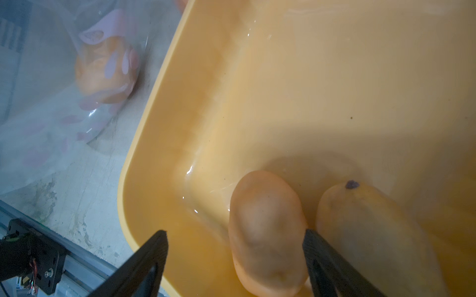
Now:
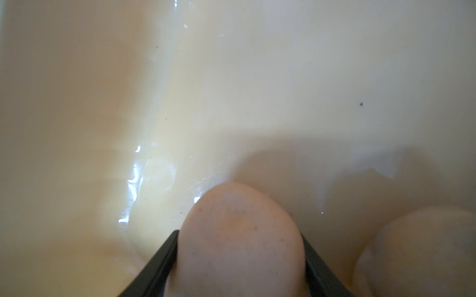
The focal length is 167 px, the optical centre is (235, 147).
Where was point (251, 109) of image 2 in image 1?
[286, 119]
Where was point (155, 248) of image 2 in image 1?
[208, 209]
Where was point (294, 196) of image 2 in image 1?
[311, 179]
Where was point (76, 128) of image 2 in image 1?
[183, 120]
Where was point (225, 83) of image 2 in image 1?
[270, 102]
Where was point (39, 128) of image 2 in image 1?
[170, 117]
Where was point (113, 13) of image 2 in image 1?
[212, 59]
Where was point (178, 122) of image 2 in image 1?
[236, 124]
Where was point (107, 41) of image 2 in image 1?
[207, 74]
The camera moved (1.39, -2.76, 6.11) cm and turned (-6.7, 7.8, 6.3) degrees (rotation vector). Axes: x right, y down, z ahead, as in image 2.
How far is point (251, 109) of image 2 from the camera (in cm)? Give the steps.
Same point in image 1: (286, 119)
Lens distortion: small
Without the rotation = (286, 119) rotated by (6.7, -7.8, -6.3) degrees = (259, 95)
Shift in y = 95 − 109 = -14 px
Pixels from centre = 95 − 147 = -52 px
Depth = (focal length × move down − pixels from centre × move ahead) / shift = (167 × (-2.76) − (-52) × 6.11) / (-14) = (-460.92 − (-317.72)) / (-14) = -143.2 / (-14) = 10.2 cm
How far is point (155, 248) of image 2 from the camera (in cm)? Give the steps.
Same point in image 1: (208, 209)
Lens distortion: small, but non-square pixels can throw off triangulation
Depth ≈ 13.5 cm
